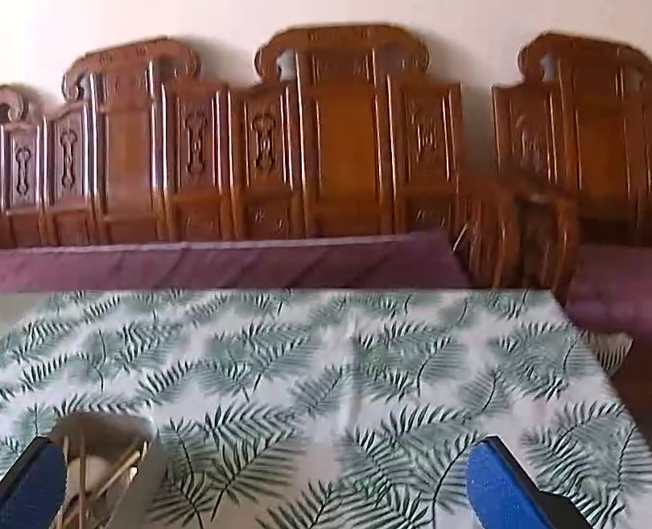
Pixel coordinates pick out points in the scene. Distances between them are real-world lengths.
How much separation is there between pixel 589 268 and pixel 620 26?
85.5 centimetres

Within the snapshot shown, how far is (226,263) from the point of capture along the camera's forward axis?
1.315 meters

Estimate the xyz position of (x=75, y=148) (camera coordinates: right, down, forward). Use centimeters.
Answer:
(-85.7, -42.2, 153.5)

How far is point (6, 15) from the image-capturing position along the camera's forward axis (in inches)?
56.57

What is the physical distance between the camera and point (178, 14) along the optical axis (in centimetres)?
142.7

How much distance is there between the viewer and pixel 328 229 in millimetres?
1487

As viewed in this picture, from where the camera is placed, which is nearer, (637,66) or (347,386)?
(347,386)

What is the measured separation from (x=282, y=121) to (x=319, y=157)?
0.157 metres

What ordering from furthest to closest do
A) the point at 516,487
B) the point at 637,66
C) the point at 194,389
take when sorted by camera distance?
1. the point at 637,66
2. the point at 194,389
3. the point at 516,487

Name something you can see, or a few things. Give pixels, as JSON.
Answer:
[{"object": "box", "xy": [101, 511]}]

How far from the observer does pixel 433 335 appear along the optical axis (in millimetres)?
717

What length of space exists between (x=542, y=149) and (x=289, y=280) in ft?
2.854

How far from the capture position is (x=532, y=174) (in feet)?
4.589

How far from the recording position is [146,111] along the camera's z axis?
4.895ft

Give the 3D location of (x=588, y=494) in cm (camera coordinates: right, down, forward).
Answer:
(27.3, 22.1, 41.0)

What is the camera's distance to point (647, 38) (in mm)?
1279

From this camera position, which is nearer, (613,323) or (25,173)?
(613,323)

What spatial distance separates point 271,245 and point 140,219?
471 mm
